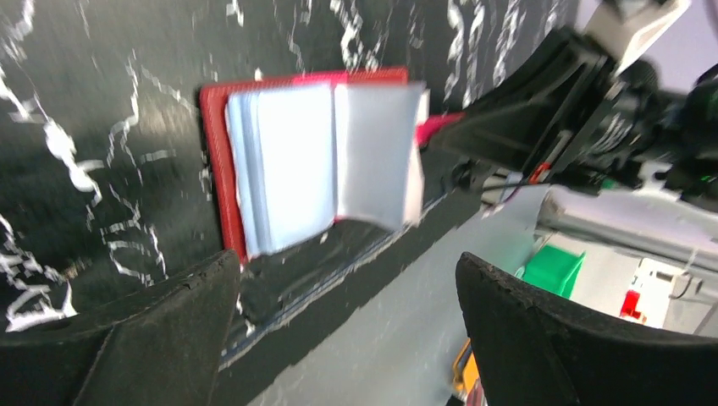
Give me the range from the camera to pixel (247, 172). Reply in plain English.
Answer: Its depth is about 20.2 cm.
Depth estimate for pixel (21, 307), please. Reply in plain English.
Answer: The camera is 15.0 cm from pixel (21, 307).
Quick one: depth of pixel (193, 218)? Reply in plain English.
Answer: Estimated at 19.5 cm.
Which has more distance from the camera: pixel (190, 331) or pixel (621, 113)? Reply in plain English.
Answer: Pixel (621, 113) lies farther out.
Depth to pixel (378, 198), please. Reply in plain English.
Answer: Pixel (378, 198) sits about 24.4 cm away.
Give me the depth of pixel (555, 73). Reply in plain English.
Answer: It's 24.7 cm away.
